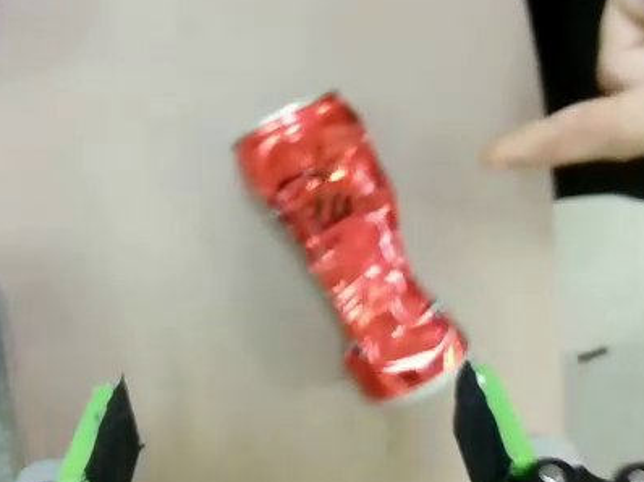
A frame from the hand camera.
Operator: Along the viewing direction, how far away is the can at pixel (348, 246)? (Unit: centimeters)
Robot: 22.4
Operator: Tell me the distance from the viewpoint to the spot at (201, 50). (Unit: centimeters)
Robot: 26.3
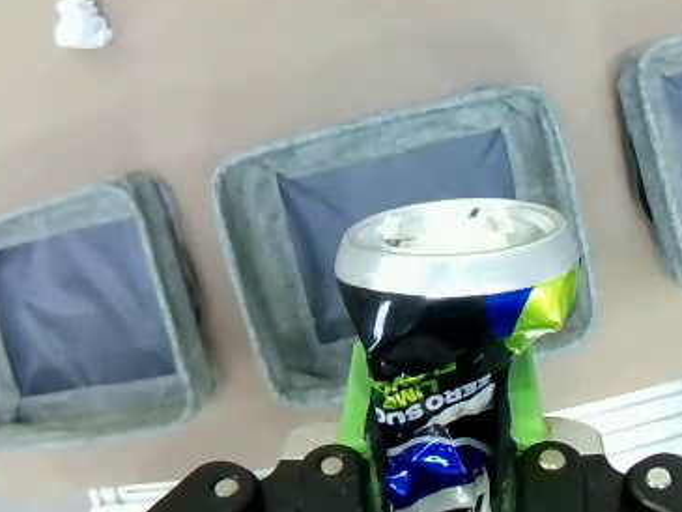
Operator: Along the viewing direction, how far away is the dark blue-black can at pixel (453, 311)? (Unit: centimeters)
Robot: 12.4
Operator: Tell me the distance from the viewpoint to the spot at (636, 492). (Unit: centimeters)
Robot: 9.8
